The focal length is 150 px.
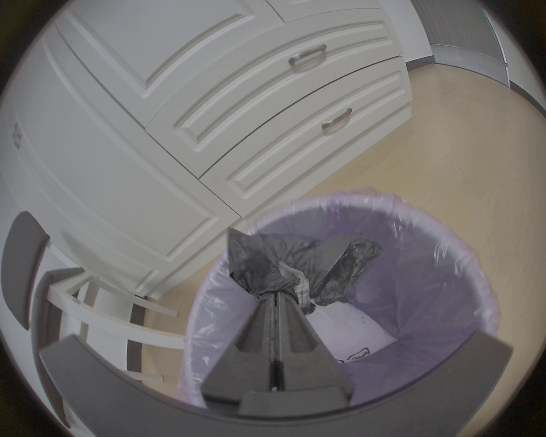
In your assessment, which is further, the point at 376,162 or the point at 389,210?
the point at 376,162

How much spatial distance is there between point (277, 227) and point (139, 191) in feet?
1.36

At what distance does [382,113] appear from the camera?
353mm

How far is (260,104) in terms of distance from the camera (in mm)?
282

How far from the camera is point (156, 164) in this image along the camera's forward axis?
29.0 centimetres

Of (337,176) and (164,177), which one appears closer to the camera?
(164,177)

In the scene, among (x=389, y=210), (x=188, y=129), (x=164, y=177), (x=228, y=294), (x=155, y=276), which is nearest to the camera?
(x=389, y=210)

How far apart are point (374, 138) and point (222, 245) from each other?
0.68 metres

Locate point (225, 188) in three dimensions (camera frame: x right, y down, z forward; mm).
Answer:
(-133, -83, 392)

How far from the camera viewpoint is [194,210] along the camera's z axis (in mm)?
403

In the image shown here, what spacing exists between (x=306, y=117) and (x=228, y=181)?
0.868ft

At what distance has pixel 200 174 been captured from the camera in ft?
1.14

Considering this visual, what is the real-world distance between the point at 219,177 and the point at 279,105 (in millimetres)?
234

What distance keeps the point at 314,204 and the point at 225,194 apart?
0.34 metres

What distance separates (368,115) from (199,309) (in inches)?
23.73

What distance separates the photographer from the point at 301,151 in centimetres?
38.6

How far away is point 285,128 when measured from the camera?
333 millimetres

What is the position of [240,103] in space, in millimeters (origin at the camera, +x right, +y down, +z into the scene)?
(-72, -255, 270)

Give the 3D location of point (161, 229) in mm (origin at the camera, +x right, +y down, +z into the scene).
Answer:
(-362, 33, 404)

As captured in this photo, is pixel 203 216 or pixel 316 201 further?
pixel 203 216

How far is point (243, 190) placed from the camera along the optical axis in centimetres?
41.3

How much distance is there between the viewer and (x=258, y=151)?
354mm

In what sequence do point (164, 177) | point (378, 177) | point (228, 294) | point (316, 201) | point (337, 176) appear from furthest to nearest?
point (337, 176), point (378, 177), point (164, 177), point (228, 294), point (316, 201)
